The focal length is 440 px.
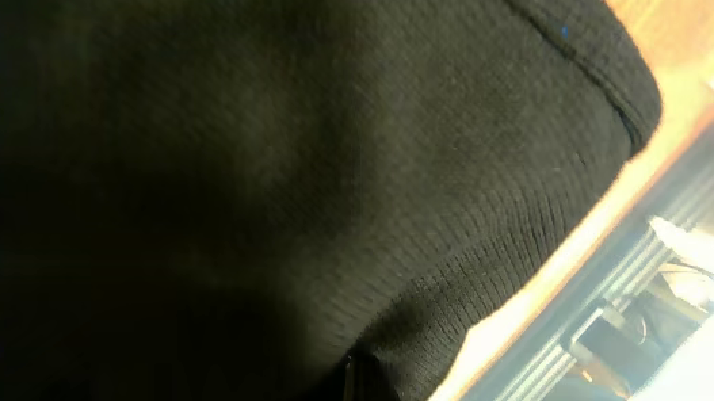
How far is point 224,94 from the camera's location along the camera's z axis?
0.122 meters

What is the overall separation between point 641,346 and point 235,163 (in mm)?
414

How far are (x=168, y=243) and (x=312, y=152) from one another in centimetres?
4.9

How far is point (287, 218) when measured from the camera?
12.6 cm

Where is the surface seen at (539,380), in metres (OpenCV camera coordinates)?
(0.151, 0.148, 0.356)

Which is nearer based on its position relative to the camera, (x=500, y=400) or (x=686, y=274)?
(x=500, y=400)

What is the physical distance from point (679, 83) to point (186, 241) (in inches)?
11.45

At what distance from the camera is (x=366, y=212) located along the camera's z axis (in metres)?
0.126

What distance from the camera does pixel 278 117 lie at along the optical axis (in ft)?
0.416

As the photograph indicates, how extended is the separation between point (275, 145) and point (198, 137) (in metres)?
0.021

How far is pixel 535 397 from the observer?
36.6cm

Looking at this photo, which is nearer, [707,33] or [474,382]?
[707,33]

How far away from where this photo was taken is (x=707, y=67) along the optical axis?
271mm

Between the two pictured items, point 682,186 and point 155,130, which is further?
point 682,186

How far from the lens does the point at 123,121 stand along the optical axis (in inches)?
4.69

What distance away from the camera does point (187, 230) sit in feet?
0.416

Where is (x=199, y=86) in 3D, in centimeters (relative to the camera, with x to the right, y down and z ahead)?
(-4.3, -3.1, 12.1)
